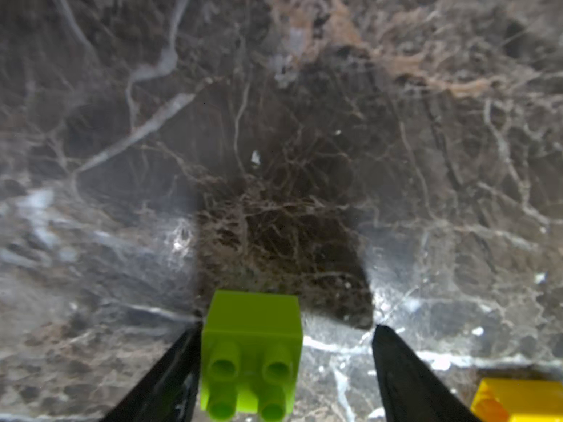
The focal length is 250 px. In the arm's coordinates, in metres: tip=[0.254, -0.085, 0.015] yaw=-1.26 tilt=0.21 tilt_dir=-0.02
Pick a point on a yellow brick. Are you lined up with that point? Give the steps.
Yellow brick: at (530, 402)
Spot straight below the gripper: (284, 337)
Gap right in the picture: about 0.103 m
Gap up in the picture: about -0.031 m
Picture right, in the arm's axes = (cos(yaw), sin(yaw)) = (cos(-1.26), sin(-1.26)) = (0.306, -0.952)
Picture up, in the arm's axes = (-sin(yaw), cos(yaw)) = (0.952, 0.306)
Move = gap right * picture right + gap up * picture up = 0.103 * (0.306, -0.952) + (-0.031) * (0.952, 0.306) = (0.002, -0.108) m
Goal = tip + move = (0.254, -0.085) + (0.002, -0.108) = (0.256, -0.193) m
Length of the move = sqrt(0.002^2 + (-0.108)^2) = 0.108 m
Lined up (within 0.02 m)? 0.108 >= 0.02, so no
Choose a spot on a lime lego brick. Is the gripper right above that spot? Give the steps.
Lime lego brick: at (251, 356)
Spot straight below the gripper: (284, 337)
Gap right in the picture: about -0.011 m
Gap up in the picture: about 0.010 m, after correcting for the viewing angle (in raw pixels, the point is below the landing spot)
Picture right, in the arm's axes = (cos(yaw), sin(yaw)) = (cos(-1.26), sin(-1.26)) = (0.306, -0.952)
Picture up, in the arm's axes = (-sin(yaw), cos(yaw)) = (0.952, 0.306)
Move = gap right * picture right + gap up * picture up = -0.011 * (0.306, -0.952) + 0.010 * (0.952, 0.306) = (0.006, 0.014) m
Goal = tip + move = (0.254, -0.085) + (0.006, 0.014) = (0.260, -0.071) m
Length of the move = sqrt(0.006^2 + 0.014^2) = 0.015 m
Lined up (within 0.02 m)? 0.015 < 0.02, so yes
